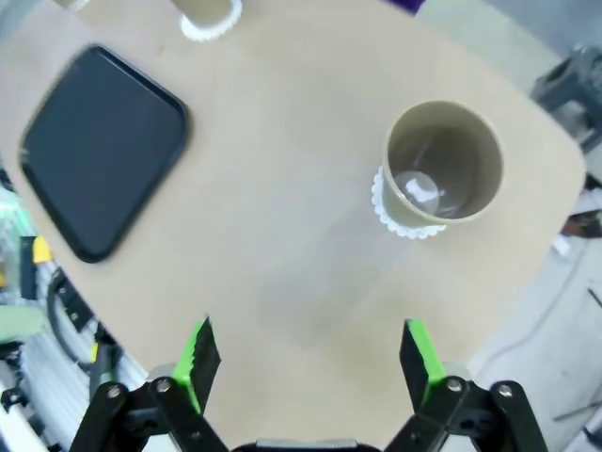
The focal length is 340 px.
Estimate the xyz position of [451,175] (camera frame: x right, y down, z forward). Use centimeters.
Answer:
(14.4, -5.8, 31.6)

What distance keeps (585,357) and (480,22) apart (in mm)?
1625

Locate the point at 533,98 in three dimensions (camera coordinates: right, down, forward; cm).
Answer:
(99.6, -59.7, 118.7)

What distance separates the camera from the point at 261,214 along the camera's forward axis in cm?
38.8

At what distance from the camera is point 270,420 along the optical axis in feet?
1.22

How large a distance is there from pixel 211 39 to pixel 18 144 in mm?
431

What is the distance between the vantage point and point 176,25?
0.43m

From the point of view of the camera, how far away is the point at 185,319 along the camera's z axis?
395 millimetres

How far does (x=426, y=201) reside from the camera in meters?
0.36

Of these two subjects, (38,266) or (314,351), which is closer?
(314,351)

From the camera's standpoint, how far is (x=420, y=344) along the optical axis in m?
0.11

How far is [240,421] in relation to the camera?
0.38m

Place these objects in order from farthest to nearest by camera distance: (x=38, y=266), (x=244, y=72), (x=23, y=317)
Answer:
1. (x=38, y=266)
2. (x=23, y=317)
3. (x=244, y=72)

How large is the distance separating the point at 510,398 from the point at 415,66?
394mm

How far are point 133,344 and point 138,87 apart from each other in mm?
363

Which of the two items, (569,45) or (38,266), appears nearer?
(38,266)

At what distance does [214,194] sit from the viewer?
0.40 metres

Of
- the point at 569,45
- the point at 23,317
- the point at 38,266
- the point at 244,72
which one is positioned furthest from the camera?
the point at 569,45

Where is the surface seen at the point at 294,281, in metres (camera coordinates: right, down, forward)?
(-0.014, 0.052, 0.378)

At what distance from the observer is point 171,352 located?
396 millimetres

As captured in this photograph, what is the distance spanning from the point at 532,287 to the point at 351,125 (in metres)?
1.19

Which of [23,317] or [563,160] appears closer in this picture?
[563,160]

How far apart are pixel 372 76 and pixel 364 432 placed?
0.43 m
